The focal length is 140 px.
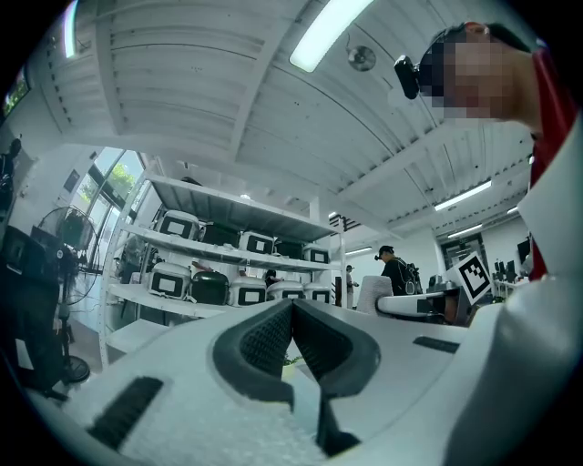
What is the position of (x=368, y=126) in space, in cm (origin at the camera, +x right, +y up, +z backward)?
(95.0, 128.1, -131.7)

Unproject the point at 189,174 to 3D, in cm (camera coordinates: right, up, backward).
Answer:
(-226.5, 126.8, -253.8)

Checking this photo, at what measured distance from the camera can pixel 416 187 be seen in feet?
6.964

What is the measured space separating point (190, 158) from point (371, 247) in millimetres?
5868

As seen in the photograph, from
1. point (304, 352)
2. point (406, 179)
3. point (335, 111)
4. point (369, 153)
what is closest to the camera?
point (304, 352)

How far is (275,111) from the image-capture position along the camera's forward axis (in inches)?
49.98

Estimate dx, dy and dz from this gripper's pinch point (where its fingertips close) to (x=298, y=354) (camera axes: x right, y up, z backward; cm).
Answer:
(4.0, -77.9, -62.5)

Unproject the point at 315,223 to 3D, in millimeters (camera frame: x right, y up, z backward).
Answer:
(252, 76, -1399)

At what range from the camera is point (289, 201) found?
128.12 inches

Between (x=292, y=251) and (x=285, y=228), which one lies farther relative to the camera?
(x=285, y=228)

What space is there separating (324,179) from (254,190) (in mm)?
1561

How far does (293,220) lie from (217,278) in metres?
0.862

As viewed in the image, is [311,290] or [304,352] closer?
[304,352]

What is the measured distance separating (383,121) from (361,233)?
3822mm

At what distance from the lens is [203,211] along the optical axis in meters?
1.291

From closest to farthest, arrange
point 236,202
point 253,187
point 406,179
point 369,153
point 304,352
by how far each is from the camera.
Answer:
point 304,352 → point 236,202 → point 369,153 → point 406,179 → point 253,187

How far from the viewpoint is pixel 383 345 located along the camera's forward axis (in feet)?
0.143

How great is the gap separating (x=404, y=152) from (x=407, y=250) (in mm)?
3833

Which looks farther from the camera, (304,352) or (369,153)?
(369,153)

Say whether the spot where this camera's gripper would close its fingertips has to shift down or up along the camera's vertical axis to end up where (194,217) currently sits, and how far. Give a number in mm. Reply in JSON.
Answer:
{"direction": "up", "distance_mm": 165}

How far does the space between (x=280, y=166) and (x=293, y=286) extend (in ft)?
5.888

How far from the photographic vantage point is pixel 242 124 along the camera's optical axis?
1229mm

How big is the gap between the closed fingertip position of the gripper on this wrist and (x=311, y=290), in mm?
1326

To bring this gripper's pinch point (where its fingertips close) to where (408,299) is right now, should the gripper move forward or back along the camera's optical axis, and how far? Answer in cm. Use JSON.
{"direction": "forward", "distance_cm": 4.1}

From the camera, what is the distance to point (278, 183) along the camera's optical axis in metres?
2.064

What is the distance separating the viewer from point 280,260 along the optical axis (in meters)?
1.071

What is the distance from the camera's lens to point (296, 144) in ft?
5.559
